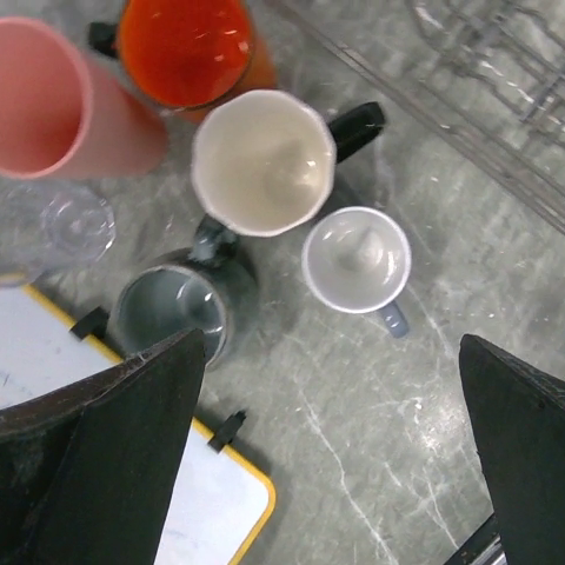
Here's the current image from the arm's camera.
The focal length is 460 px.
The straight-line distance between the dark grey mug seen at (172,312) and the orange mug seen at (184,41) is 211 mm.
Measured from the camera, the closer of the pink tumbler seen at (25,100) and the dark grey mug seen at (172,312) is the pink tumbler.
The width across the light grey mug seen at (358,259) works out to 70 mm.
